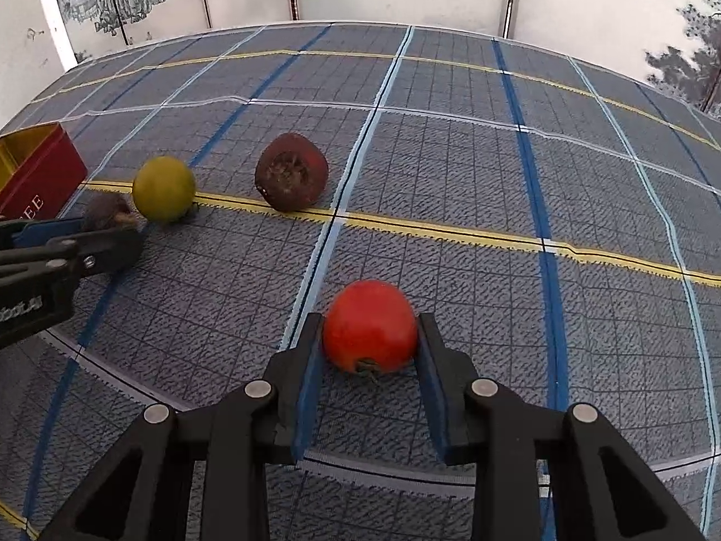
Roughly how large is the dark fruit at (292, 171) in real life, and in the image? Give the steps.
Real span ≈ 3.5 cm
Edges: (266, 201), (315, 146)
Apparent span = √((315 − 266)² + (201 − 146)²) = 74 px
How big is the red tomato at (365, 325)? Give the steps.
Real span ≈ 2.9 cm
Edges: (324, 325), (416, 326)
Apparent span = √((416 − 324)² + (326 − 325)²) = 92 px
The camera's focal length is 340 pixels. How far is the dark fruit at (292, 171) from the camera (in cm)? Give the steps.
Distance from the camera = focal length × real span ÷ apparent span = 340 × 3.5 ÷ 74 = 16.1 cm
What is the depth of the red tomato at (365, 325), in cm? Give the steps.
Distance from the camera = focal length × real span ÷ apparent span = 340 × 2.9 ÷ 92 = 10.7 cm
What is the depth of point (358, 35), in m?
0.349
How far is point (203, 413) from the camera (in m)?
0.069
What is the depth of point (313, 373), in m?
0.089
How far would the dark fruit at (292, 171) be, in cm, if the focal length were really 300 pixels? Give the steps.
Distance from the camera = focal length × real span ÷ apparent span = 300 × 3.5 ÷ 74 = 14.2 cm
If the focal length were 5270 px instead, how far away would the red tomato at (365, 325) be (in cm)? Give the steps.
Distance from the camera = focal length × real span ÷ apparent span = 5270 × 2.9 ÷ 92 = 166.1 cm
